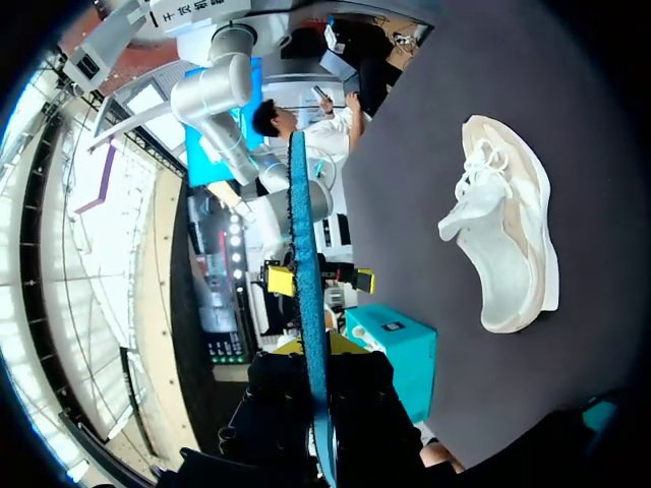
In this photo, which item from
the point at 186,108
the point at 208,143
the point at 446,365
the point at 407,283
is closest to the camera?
the point at 186,108

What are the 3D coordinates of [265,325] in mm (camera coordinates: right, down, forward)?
(-1779, 2397, 6267)

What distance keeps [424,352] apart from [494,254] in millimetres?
324

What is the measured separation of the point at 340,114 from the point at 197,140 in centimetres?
109.7

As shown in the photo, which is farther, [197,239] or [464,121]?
[197,239]

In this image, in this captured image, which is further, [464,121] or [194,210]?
[194,210]

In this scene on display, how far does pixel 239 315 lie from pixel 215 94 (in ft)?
21.442

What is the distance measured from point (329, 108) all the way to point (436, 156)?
1.117 meters

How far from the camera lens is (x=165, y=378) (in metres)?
3.864

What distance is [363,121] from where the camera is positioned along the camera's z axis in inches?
41.59

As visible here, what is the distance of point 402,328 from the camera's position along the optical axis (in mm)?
494

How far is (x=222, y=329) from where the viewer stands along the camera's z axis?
18.881 ft

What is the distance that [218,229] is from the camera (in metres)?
5.856

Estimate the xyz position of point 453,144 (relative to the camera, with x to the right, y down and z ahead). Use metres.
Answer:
(0.243, -0.195, 0.314)

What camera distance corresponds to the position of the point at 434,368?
0.427 metres

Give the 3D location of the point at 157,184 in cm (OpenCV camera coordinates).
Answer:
(-464.5, -181.0, 451.4)

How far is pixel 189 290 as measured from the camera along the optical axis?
542.8cm

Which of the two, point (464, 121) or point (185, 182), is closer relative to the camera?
point (464, 121)

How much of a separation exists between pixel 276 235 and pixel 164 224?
19.685 feet

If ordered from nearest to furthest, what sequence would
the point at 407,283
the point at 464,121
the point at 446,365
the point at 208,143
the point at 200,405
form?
the point at 464,121
the point at 446,365
the point at 407,283
the point at 208,143
the point at 200,405

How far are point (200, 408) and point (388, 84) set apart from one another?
782.3cm

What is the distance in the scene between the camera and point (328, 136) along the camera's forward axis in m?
1.107

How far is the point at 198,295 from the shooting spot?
18.367 ft
